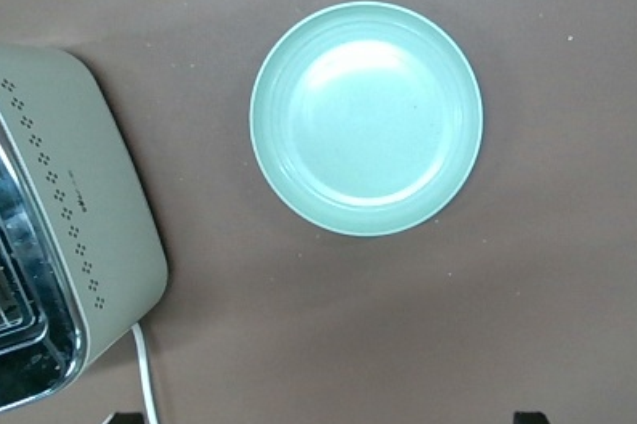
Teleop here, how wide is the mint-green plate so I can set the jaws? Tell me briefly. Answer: Maybe 0.197 metres.
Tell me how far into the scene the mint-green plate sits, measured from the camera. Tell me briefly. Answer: 0.545 metres or so.
